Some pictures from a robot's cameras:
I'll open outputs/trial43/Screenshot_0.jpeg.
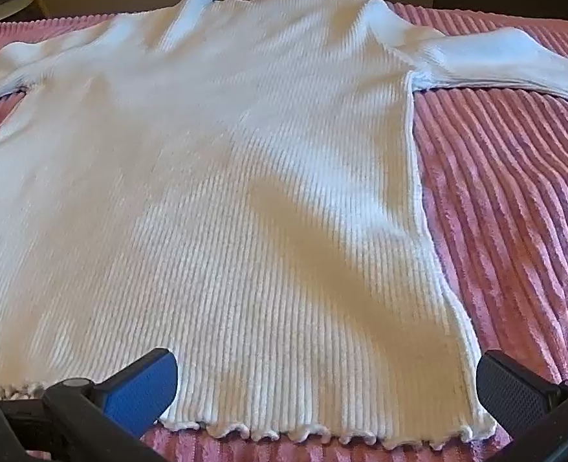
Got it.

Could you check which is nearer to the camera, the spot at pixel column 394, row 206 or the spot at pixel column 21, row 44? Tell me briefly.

Closer: the spot at pixel column 394, row 206

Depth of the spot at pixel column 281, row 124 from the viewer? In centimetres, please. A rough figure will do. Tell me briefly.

It's about 37 cm away.

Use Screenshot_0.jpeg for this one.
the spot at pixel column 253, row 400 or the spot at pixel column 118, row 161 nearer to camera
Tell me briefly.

The spot at pixel column 253, row 400 is the nearer one.

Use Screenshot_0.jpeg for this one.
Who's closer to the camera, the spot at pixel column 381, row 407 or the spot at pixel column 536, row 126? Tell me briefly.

The spot at pixel column 381, row 407 is closest.

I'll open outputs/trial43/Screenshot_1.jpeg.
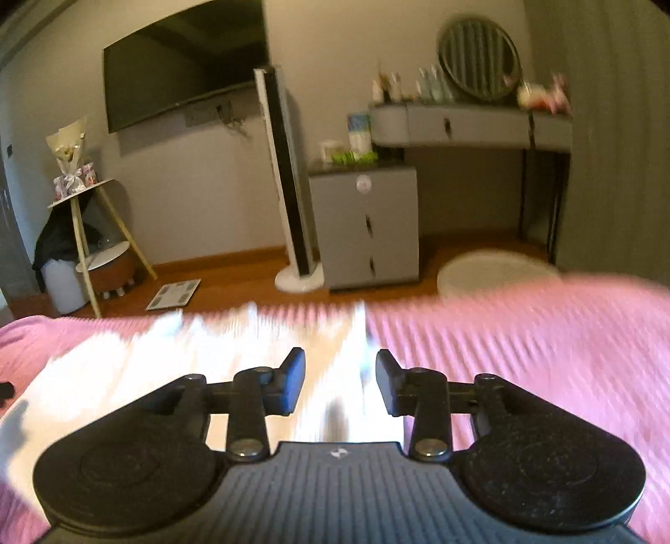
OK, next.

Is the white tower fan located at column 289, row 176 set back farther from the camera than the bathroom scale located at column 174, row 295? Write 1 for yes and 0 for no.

0

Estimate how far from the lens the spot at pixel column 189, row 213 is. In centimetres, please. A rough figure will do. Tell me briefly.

Its depth is about 161 cm.

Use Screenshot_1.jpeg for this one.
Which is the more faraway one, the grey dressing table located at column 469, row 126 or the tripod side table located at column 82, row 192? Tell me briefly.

It would be the tripod side table.

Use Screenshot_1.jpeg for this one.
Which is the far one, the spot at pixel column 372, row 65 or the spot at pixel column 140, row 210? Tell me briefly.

Farther: the spot at pixel column 140, row 210

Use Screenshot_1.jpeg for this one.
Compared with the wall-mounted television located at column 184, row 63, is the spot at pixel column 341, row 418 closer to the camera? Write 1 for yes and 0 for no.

1

